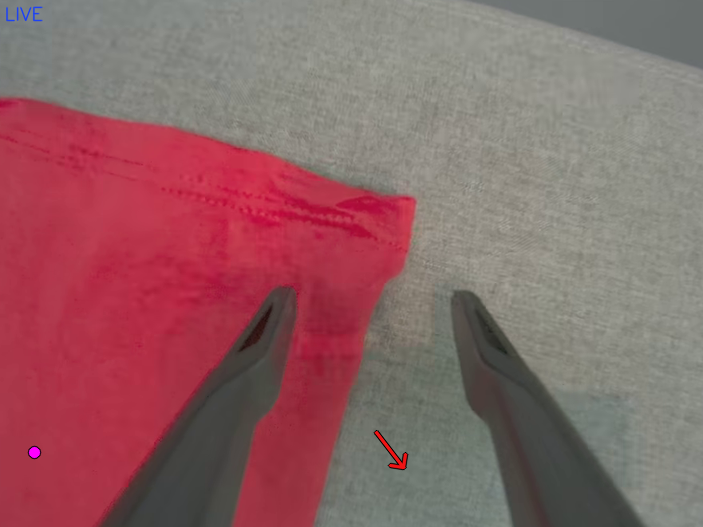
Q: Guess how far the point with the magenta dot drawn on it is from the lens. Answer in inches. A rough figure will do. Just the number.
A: 4
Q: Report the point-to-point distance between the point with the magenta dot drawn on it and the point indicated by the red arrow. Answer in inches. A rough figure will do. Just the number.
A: 4
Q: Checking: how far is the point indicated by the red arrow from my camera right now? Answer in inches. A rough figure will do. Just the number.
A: 5
